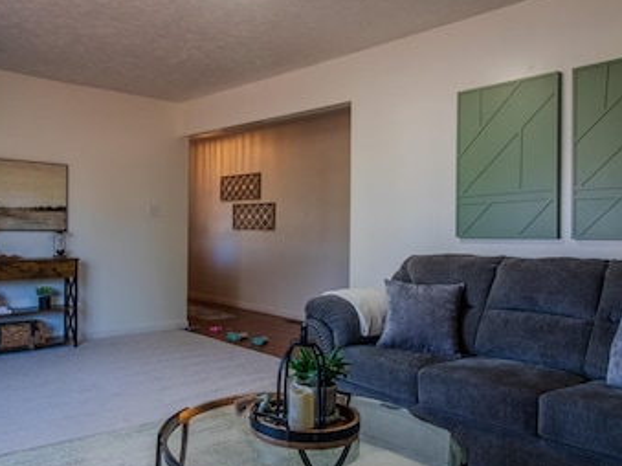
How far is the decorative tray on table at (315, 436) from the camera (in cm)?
181.9
